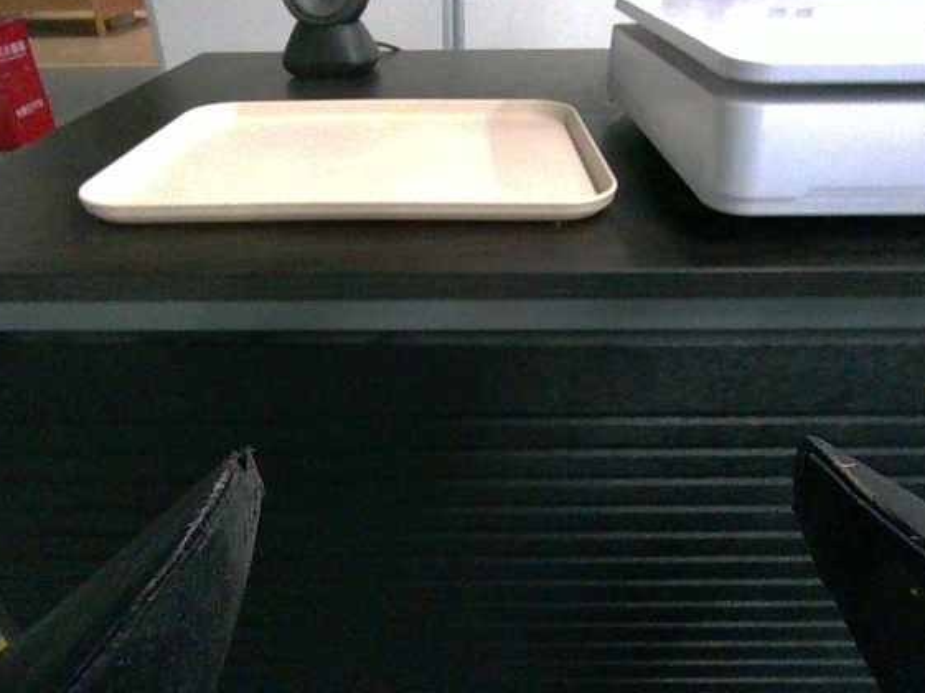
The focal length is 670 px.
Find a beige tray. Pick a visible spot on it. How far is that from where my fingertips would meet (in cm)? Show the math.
Where the fingertips would meet: at (520, 462), depth ≈ 10.0 cm
Beige tray: at (352, 155), depth ≈ 46.8 cm
Ahead = object depth - fingertip depth = 46.8 - 10.0 = 36.8 cm
Right of the fingertips ≈ -8.7 cm
Down from the fingertips ≈ -13.3 cm
Distance = √(ahead² + right² + down²) = √(36.8² + (-8.7)² + (-13.3)²) = 40.1 cm
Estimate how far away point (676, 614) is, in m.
0.423
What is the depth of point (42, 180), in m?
0.436
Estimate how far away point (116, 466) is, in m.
0.369
